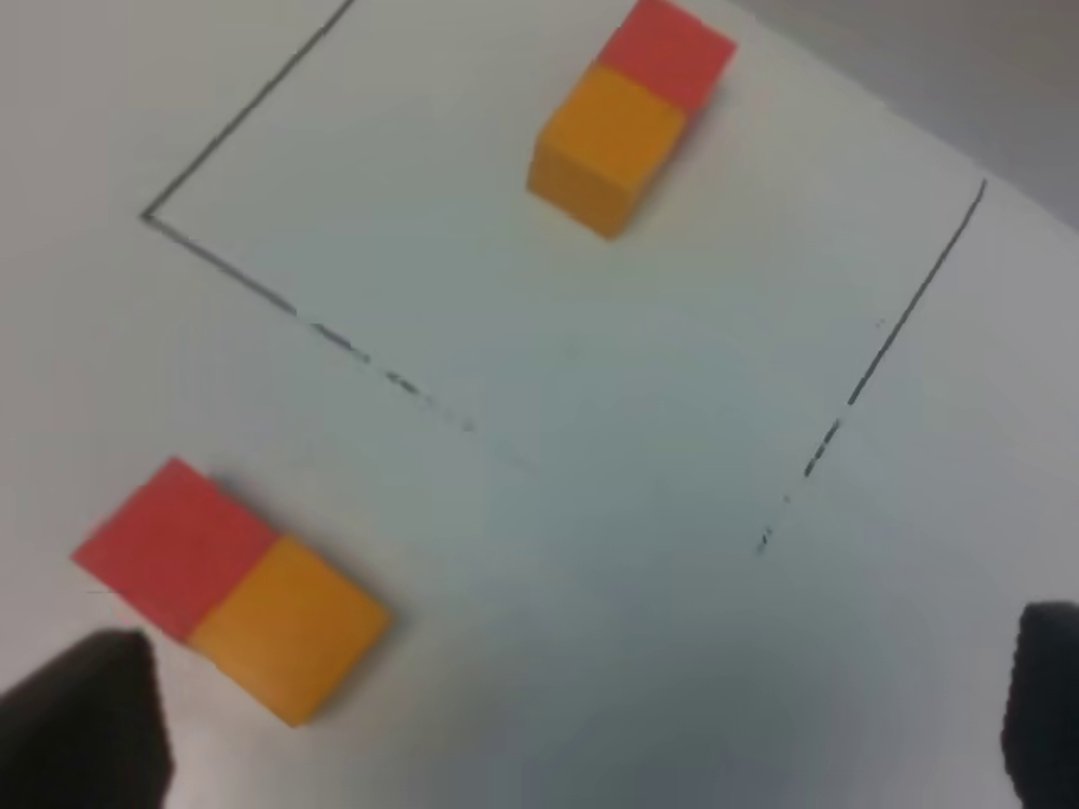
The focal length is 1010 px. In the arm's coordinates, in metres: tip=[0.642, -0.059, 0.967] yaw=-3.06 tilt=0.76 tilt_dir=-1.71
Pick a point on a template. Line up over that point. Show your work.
Template: pixel (616, 127)
Going straight down, the gripper lands at: (411, 737)
Gap right in the picture ~ 0.063 m
Gap up in the picture ~ 0.210 m
Picture right, in the arm's axes = (cos(yaw), sin(yaw)) = (cos(-3.06), sin(-3.06)) = (-0.997, -0.082)
Picture up, in the arm's axes = (-sin(yaw), cos(yaw)) = (0.082, -0.997)
Move = gap right * picture right + gap up * picture up = 0.063 * (-0.997, -0.082) + 0.210 * (0.082, -0.997) = (-0.046, -0.215) m
New position = tip + move = (0.642, -0.059) + (-0.046, -0.215) = (0.596, -0.274) m
Distance to move = sqrt((-0.046)**2 + (-0.215)**2) = 0.220 m
Already lined up (within 0.02 m)? 0.220 >= 0.02, so no
